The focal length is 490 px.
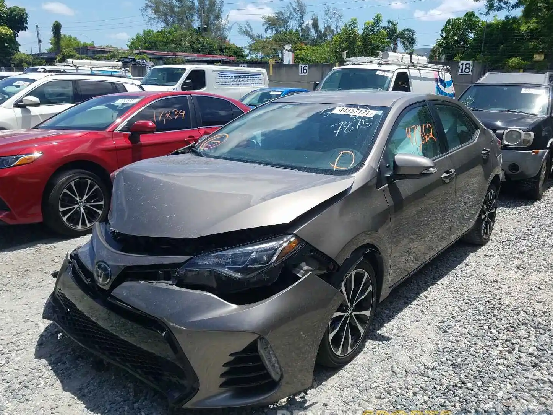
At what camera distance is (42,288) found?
420cm

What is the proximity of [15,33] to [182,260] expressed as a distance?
200 feet

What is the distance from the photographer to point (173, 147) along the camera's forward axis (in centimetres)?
633

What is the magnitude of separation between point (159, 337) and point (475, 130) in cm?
397

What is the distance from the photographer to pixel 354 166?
10.5 feet

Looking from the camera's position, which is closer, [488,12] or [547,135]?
[547,135]

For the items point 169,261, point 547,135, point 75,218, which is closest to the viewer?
point 169,261

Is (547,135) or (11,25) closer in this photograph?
(547,135)

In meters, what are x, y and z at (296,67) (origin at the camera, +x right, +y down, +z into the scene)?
(1.00, -6.82, 23.86)

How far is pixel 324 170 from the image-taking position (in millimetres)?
3204

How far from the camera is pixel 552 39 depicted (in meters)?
17.3

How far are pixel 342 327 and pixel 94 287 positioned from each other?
1.47 metres

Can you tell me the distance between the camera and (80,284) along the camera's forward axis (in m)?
2.86

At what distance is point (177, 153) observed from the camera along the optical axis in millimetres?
4024

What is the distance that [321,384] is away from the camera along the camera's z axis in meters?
2.91

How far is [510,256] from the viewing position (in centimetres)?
512

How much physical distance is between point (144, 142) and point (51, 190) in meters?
1.30

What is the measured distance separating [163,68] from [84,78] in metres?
5.47

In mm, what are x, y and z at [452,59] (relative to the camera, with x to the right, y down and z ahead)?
(9266, -7768, 25545)

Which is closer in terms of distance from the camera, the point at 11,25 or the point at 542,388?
the point at 542,388

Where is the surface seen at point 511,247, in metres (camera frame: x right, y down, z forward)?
(2.63, 0.45, 5.39)

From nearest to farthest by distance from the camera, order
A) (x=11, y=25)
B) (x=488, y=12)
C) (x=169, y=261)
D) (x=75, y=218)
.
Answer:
(x=169, y=261) → (x=75, y=218) → (x=488, y=12) → (x=11, y=25)

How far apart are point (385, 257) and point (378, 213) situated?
0.32 meters
